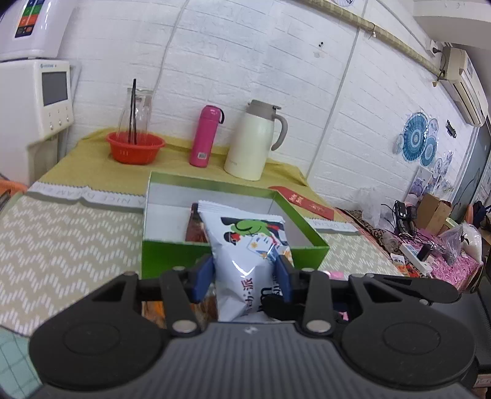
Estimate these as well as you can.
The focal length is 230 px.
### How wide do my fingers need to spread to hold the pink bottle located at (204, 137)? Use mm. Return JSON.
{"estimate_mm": 63}

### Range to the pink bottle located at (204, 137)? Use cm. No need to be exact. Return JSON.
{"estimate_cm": 68}

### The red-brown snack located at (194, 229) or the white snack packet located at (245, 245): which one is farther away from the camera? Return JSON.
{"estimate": "red-brown snack"}

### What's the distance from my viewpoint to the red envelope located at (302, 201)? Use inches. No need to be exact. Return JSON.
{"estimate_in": 28}

